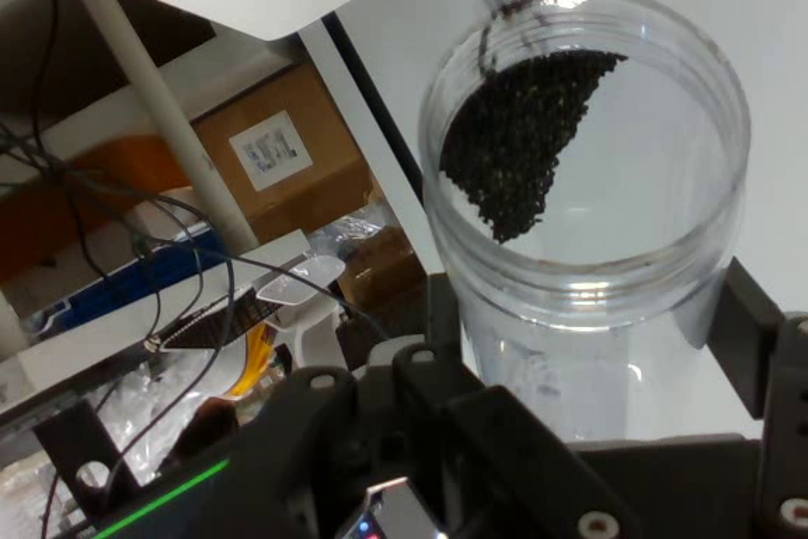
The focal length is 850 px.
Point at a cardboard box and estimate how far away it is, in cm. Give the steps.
Pixel: (288, 159)
Edge pixels: (251, 91), (323, 224)
Size in the image = sqrt((323 - 251)^2 + (224 - 91)^2) = 151 px
Real size: about 23.8 cm
Depth = focal length * real size / size in the image = 850 * 23.8 / 151 = 134.0 cm
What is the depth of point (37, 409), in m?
0.774
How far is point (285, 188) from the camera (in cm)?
135.3
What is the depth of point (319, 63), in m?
1.174
